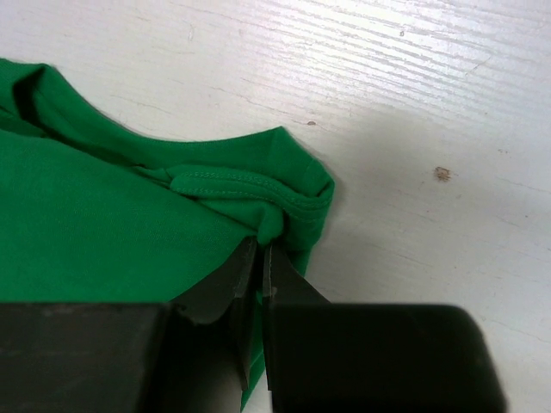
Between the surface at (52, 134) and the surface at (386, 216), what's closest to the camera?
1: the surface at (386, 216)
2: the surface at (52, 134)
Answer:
1
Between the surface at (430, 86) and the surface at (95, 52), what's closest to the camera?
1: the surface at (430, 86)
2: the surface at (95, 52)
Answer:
1
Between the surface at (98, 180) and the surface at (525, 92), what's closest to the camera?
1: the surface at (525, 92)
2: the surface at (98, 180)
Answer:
1
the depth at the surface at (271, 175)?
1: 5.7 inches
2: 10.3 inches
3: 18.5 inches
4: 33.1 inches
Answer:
1
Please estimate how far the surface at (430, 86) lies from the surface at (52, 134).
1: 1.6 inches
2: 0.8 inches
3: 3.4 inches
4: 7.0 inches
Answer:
4
